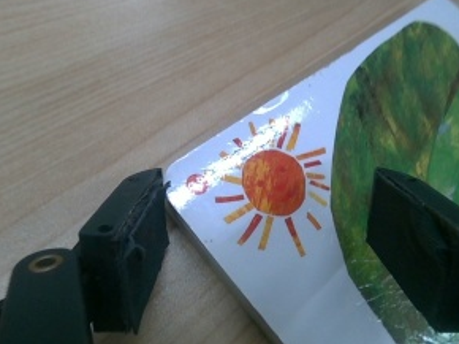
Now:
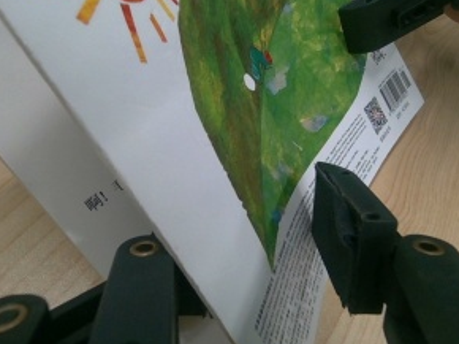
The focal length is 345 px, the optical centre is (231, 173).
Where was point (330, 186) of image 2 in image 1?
on the gripper
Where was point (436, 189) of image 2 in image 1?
out of view
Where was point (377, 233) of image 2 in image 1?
on the gripper
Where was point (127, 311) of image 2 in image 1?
on the gripper
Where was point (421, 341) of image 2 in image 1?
on the gripper
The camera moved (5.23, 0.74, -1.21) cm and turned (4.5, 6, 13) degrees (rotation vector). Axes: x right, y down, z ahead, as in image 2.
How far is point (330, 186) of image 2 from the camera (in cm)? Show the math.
In image 1: it moves with the camera, so can't triangulate
Depth by eye: about 8.8 cm
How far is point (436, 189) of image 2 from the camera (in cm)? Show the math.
In image 1: out of view, so can't triangulate
Depth by eye: about 17.8 cm
